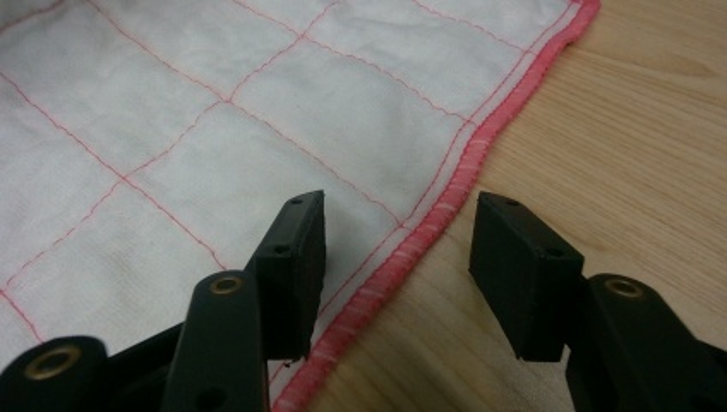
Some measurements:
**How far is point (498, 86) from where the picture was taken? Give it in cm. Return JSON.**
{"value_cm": 14.4}

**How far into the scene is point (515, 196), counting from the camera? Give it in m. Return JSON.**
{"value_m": 0.121}

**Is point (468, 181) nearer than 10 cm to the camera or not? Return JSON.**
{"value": false}

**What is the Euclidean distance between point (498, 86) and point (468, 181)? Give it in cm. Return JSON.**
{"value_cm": 4.6}

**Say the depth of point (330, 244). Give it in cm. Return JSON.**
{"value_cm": 11.6}

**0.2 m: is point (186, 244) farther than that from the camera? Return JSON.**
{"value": false}

